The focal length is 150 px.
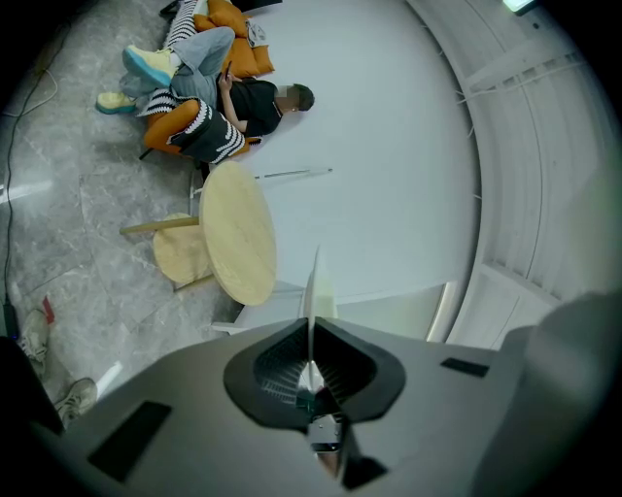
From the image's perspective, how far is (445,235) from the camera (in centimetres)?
110.6

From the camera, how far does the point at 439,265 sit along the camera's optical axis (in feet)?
3.94

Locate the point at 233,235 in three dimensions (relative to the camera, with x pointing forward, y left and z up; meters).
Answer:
(0.422, 0.237, 0.043)

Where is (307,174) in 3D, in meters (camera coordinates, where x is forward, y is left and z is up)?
(1.035, 0.021, 0.568)

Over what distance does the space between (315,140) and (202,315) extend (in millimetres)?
1597

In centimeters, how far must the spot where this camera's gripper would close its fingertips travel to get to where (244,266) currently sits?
42.0

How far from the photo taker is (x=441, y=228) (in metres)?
1.09

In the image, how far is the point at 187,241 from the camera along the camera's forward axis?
0.64m

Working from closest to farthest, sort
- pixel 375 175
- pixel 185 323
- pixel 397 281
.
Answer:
pixel 185 323 < pixel 375 175 < pixel 397 281

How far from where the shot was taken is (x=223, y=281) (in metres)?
0.34

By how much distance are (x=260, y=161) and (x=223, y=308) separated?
51.47 inches

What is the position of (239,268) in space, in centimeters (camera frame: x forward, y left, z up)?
(42.8, 22.0, -6.0)

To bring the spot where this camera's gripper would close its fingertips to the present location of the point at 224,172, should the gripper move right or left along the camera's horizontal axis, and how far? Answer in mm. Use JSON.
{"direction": "left", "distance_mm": 276}

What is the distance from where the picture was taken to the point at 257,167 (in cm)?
103.1

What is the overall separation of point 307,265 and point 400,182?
1041 mm

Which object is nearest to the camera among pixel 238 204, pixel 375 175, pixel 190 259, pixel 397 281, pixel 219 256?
pixel 219 256

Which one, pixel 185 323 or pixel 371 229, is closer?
pixel 185 323

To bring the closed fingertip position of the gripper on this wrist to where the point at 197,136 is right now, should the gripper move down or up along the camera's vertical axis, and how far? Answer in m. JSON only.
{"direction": "up", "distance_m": 0.624}

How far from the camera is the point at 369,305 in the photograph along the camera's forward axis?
4.596ft

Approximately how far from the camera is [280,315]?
1.08 m

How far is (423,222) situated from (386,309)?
0.96 m

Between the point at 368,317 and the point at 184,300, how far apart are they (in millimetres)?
1692

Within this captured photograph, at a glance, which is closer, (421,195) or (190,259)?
(190,259)

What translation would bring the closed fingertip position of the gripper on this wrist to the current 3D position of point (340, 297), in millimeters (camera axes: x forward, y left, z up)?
(1237, -282, -413)

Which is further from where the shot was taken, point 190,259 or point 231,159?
point 231,159

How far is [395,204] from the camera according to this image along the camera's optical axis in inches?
41.87

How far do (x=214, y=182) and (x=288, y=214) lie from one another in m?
0.81
